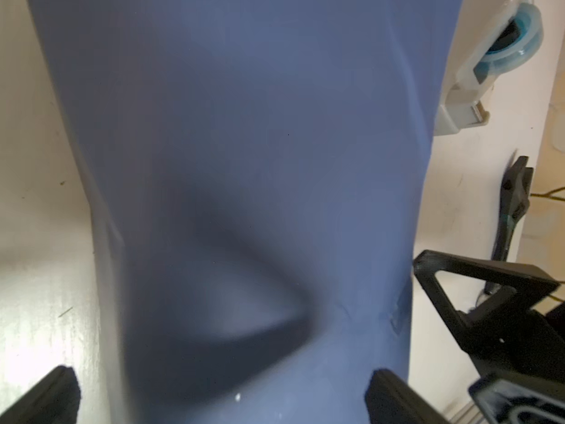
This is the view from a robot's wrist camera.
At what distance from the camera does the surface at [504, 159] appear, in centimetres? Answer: The camera is 48.8 centimetres from the surface at [504, 159].
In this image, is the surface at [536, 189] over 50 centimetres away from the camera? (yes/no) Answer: yes
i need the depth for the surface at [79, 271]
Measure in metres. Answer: 0.122 metres from the camera.
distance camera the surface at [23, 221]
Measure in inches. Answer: Roughly 4.1 inches from the viewpoint.
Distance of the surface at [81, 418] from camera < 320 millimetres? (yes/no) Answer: yes
